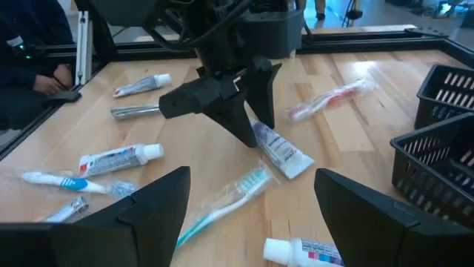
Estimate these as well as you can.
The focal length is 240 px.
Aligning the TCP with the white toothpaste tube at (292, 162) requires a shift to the right.
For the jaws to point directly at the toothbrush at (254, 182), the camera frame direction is down.
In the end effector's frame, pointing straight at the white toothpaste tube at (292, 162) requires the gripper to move down.
